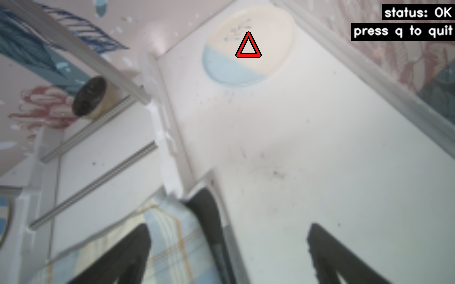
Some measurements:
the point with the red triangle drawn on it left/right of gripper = right
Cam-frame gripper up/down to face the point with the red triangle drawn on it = up
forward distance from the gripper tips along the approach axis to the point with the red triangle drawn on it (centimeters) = 33.8
